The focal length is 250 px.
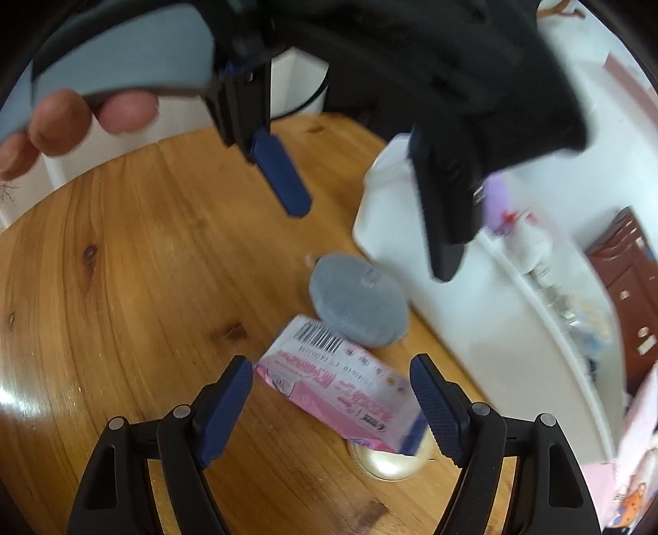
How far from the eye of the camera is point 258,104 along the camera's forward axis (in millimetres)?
121

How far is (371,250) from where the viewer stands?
190 mm

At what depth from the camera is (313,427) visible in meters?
0.127

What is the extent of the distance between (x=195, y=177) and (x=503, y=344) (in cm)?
29.1

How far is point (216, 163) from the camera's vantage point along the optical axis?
0.749 ft

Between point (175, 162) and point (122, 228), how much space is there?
4.16 inches

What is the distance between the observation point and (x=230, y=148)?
0.818 feet

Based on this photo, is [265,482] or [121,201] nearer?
[265,482]

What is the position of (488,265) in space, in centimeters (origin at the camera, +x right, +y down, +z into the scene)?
(8.5, -1.3, 11.8)

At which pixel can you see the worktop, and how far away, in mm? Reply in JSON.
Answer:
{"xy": [123, 268], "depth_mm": 143}

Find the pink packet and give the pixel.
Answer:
(341, 387)

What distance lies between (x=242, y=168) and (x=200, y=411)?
0.775ft

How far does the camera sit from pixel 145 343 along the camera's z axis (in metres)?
0.124

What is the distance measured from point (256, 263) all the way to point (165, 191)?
0.128m

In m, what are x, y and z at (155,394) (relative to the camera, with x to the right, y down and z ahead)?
(-0.100, 0.059, 0.111)

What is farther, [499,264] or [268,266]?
[268,266]

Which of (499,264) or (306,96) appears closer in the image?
(499,264)

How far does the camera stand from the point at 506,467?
13.2 cm

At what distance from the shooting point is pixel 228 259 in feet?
0.559
